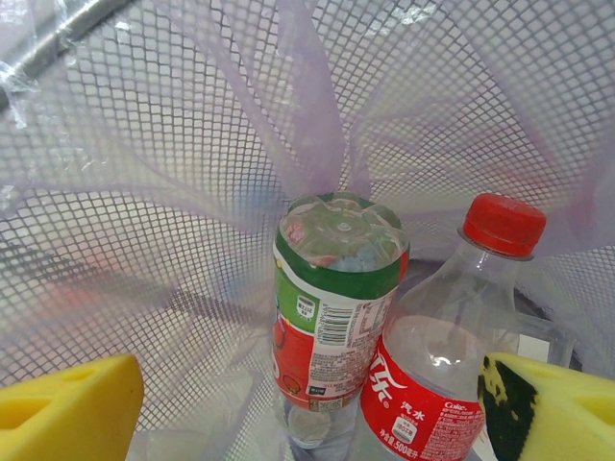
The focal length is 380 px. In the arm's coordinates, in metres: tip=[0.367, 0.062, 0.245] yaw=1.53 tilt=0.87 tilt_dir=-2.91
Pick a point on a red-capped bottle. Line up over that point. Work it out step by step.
Red-capped bottle: at (419, 413)
Spot straight below the gripper: (375, 376)
Error right in the picture ≈ 0.020 m
Error up in the picture ≈ -0.016 m
Picture right, in the arm's axes = (cos(yaw), sin(yaw)) = (cos(1.53), sin(1.53)) = (0.041, 0.999)
Picture up, in the arm's axes = (-sin(yaw), cos(yaw)) = (-0.999, 0.041)
Move = error right × picture right + error up × picture up = 0.020 × (0.041, 0.999) + (-0.016) × (-0.999, 0.041) = (0.017, 0.019) m
Goal = tip + move = (0.367, 0.062) + (0.017, 0.019) = (0.384, 0.081) m
Length of the move = √(0.017² + 0.019²) = 0.025 m
Lined up already (within 0.02 m)? 0.025 ≥ 0.02, so no
